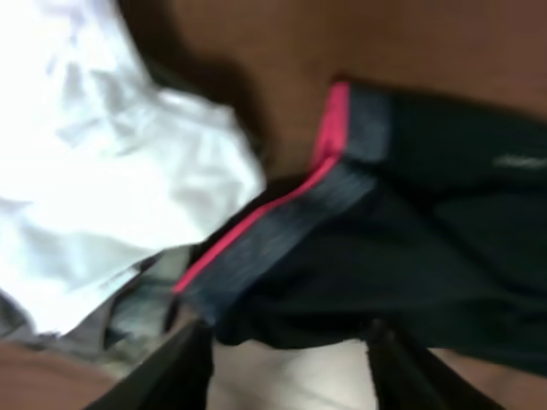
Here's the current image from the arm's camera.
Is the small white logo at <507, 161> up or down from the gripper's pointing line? Down
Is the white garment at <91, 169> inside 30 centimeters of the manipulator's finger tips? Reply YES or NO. YES
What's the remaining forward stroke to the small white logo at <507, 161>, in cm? 25.0 centimeters
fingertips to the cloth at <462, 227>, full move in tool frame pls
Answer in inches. Right by 6.2 inches, down by 3.8 inches and forward by 8.9 inches
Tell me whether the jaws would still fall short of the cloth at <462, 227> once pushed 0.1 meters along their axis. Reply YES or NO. YES
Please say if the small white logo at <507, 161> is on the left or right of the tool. Right
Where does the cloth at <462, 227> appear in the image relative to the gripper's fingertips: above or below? Above
